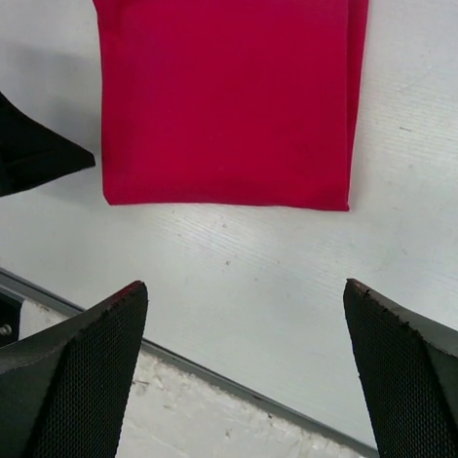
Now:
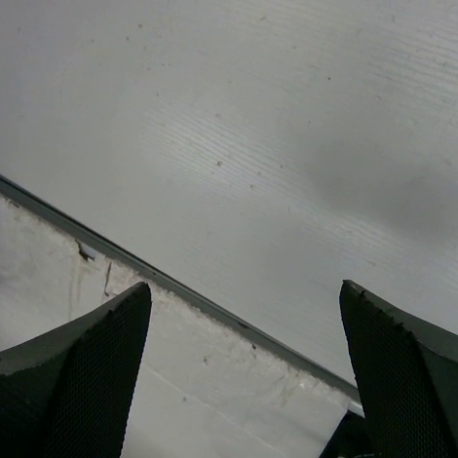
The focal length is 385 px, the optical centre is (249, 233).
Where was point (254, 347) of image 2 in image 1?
[270, 416]
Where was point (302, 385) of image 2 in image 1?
[315, 446]
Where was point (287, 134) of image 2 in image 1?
[281, 238]
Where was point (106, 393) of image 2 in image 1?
on the gripper
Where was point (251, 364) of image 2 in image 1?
[269, 433]
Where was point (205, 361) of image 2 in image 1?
[227, 434]
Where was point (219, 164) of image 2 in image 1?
[228, 263]
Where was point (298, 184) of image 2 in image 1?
[294, 275]
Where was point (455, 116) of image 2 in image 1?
[404, 218]
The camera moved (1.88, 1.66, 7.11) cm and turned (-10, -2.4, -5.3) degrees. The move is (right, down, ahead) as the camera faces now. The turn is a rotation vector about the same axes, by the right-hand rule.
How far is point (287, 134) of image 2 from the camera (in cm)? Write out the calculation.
Match in image 1: (281, 238)
Lens distortion: small
Corrected for the turn = (281, 238) rotated by (10, 2.4, 5.3) degrees = (300, 174)
Disparity in y = 174 - 134 = 40 px
Pixels from centre = 174 - 233 = -59 px
Depth = (focal length * move down - pixels from centre * move ahead) / disparity = (385 * 1.66 - (-59) * 7.11) / 40 = (639.1 - (-419.49)) / 40 = 1058.59 / 40 = 26.5 cm
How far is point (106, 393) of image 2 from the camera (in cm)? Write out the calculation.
Match in image 1: it moves with the camera, so can't triangulate
Depth ≈ 10.1 cm
